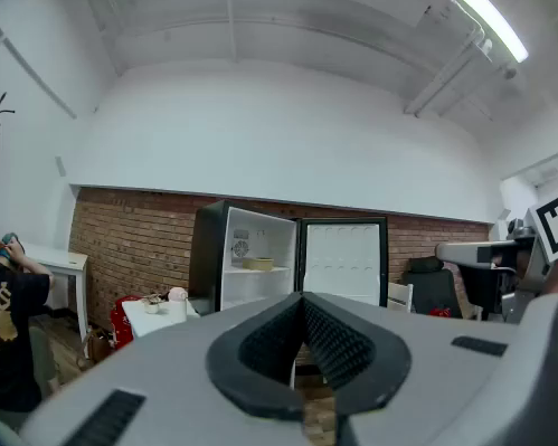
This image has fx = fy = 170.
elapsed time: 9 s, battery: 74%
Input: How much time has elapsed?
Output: The elapsed time is 9 s.
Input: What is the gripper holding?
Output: Nothing, it looks empty
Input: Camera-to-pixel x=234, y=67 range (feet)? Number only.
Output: 4.5
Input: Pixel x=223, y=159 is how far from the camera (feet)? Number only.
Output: 4.1
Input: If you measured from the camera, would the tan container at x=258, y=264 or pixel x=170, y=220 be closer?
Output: tan container at x=258, y=264
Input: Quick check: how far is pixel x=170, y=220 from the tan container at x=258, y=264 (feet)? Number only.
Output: 3.4
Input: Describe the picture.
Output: A gripper's dark textured fingers are seen up close in a room with a brick and white wall, an open fridge-like cabinet, tables, chairs and a person at the left edge.
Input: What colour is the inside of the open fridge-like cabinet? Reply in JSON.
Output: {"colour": "white"}
